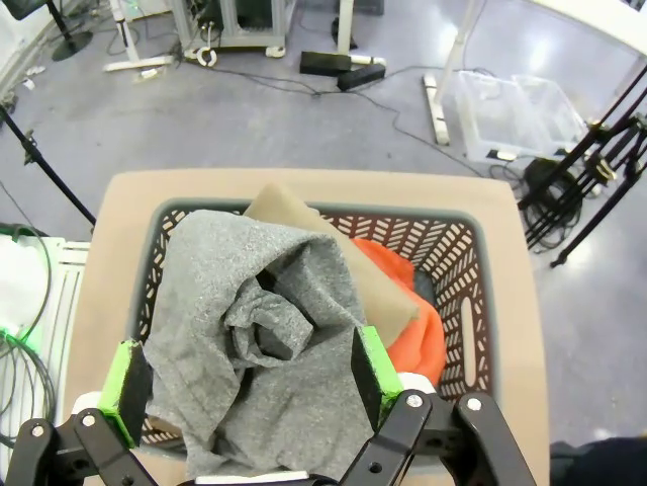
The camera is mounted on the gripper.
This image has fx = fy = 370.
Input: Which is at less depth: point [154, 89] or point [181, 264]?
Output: point [181, 264]
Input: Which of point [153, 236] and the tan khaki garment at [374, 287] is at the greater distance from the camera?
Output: point [153, 236]
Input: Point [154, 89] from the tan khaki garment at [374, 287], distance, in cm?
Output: 198.0 centimeters
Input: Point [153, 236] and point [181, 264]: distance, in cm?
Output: 9.1 centimeters
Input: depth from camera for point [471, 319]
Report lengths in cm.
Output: 31.3 centimeters
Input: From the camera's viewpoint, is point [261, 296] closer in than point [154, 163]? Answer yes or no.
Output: yes
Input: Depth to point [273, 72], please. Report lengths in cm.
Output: 180.3 centimeters
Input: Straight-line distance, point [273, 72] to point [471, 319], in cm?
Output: 184.6 centimeters
